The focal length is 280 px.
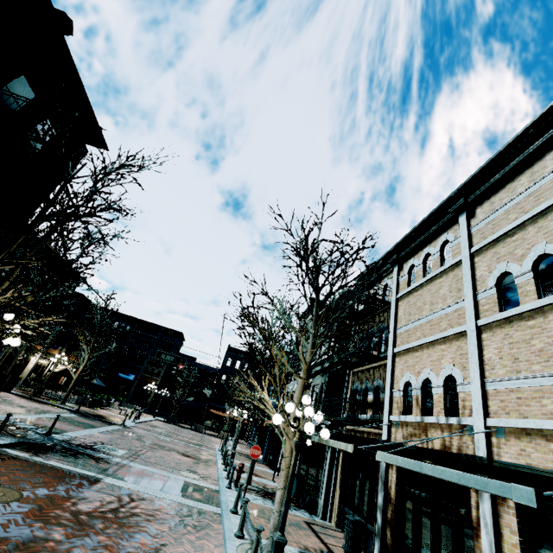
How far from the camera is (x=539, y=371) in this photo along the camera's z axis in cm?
584

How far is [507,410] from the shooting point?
6.20m

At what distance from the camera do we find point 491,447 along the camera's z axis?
6.27 m

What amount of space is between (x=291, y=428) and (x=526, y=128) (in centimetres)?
1064

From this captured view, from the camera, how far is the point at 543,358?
584 cm

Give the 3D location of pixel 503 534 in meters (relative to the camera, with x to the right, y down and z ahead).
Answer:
(4.51, 5.13, 5.50)

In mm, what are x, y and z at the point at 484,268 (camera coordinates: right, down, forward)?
(6148, -243, 8180)

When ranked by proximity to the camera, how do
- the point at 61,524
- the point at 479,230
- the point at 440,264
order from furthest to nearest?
1. the point at 440,264
2. the point at 479,230
3. the point at 61,524

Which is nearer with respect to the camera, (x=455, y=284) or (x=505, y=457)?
(x=505, y=457)

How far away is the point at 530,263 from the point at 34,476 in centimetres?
1451

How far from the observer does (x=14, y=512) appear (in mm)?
5816

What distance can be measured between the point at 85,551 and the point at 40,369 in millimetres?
30632

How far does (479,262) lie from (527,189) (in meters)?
2.24

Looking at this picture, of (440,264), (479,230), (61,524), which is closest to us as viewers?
(61,524)

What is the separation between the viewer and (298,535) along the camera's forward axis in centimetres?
917

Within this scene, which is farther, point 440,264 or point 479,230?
point 440,264

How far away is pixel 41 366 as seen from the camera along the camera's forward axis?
2802 cm

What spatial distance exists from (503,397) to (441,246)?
19.2 ft

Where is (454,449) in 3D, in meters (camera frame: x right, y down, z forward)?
(4.62, 4.48, 7.15)

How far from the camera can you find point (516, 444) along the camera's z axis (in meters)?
5.80

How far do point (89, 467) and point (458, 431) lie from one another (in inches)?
473

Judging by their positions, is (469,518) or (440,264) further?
(440,264)

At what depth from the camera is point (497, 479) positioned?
19.5 feet
